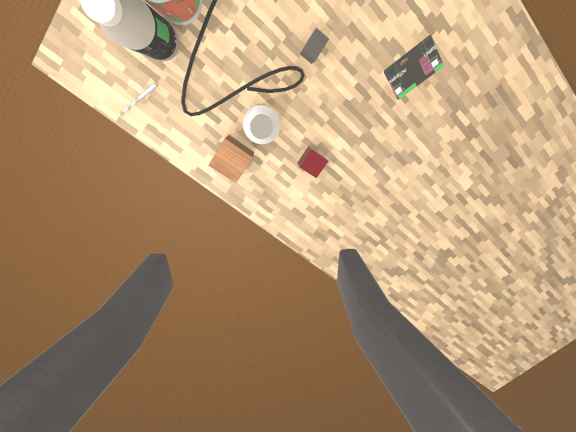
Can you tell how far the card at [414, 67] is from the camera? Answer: Depth: 42.9 centimeters.
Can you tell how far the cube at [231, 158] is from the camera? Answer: Depth: 41.3 centimeters.
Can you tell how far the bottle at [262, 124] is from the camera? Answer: Depth: 34.1 centimeters.
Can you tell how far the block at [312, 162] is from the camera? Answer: Depth: 44.1 centimeters.
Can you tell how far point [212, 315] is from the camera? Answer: Depth: 153.4 centimeters.
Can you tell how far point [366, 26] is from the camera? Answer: Depth: 40.2 centimeters.
